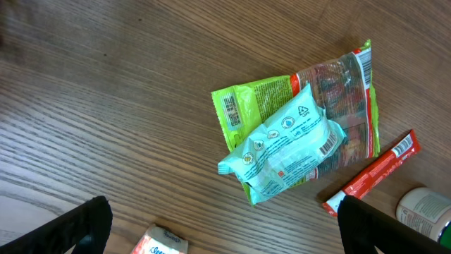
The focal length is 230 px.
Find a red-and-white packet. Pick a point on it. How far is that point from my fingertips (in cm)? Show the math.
Where the fingertips would meet: pixel (224, 208), depth: about 9.5 cm
Red-and-white packet: pixel (407, 147), depth: about 29.5 cm
Ahead = object depth - fingertip depth = 29.5 - 9.5 = 20.0 cm
Right of the fingertips: about 23.7 cm
Down from the fingertips: about -0.8 cm
Straight-line distance = sqrt(ahead^2 + right^2 + down^2) = sqrt(20.0^2 + 23.7^2 + (-0.8)^2) = 31.0 cm
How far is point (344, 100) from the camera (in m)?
0.239
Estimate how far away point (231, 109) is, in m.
0.238
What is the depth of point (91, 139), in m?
0.230
